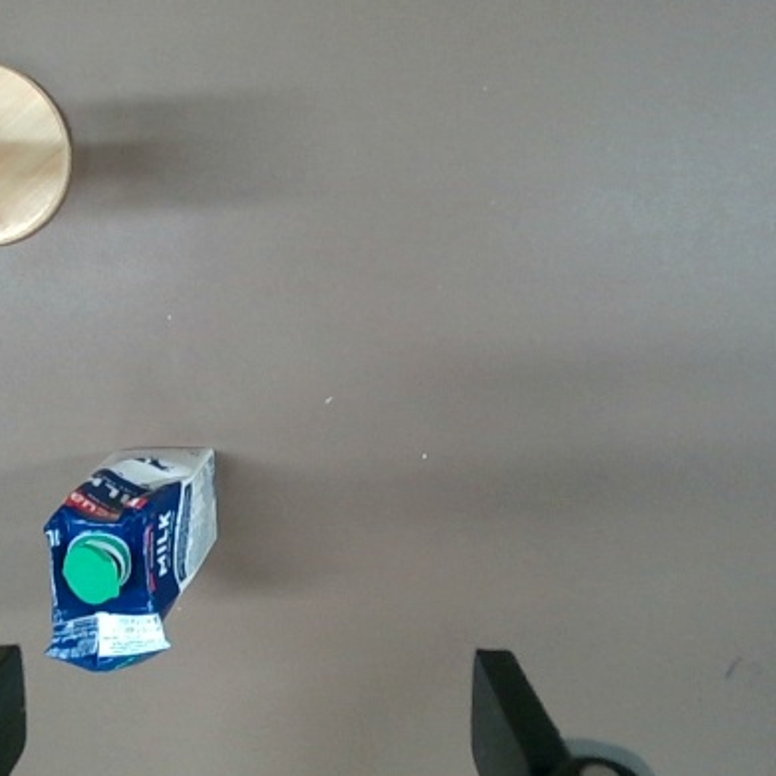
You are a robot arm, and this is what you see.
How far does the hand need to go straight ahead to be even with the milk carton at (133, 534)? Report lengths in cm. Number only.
23.4
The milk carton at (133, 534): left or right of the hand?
left
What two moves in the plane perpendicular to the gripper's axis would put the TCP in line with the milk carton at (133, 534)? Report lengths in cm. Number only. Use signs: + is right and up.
-7.4, -2.6
